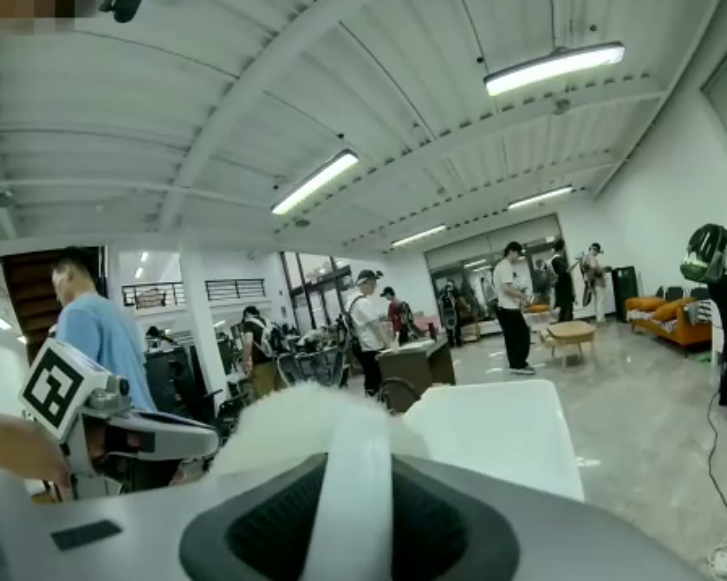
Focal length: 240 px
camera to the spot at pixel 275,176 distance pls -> about 2.53 meters
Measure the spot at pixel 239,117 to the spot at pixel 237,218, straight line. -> about 1.77 meters
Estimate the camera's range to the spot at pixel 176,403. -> about 2.19 meters
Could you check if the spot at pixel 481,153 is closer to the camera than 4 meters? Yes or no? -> yes
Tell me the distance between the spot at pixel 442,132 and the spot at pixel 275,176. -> about 1.81 meters
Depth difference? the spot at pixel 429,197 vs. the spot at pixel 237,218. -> about 0.86 meters
